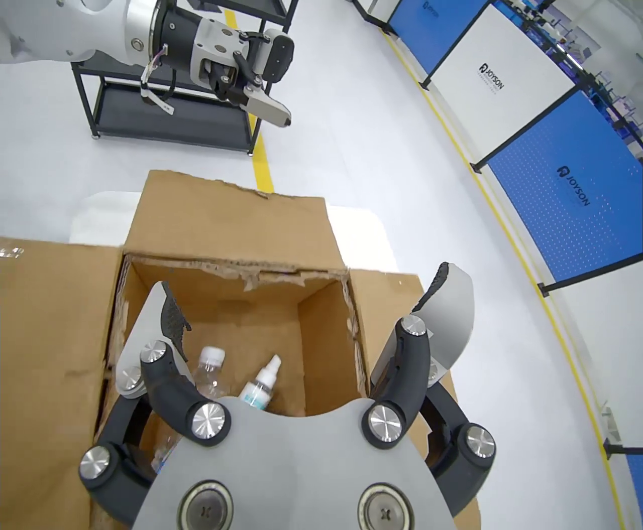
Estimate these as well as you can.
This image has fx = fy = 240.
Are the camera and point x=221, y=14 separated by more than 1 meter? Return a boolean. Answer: True
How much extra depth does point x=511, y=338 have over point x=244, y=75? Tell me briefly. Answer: 1.42 meters more distance.
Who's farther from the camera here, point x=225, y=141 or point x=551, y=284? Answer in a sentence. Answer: My answer is point x=551, y=284.
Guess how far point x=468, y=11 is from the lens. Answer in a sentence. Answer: That's 2.38 meters.
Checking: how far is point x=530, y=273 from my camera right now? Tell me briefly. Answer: 2.14 meters from the camera.
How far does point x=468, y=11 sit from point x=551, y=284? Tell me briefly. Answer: roughly 3.08 meters
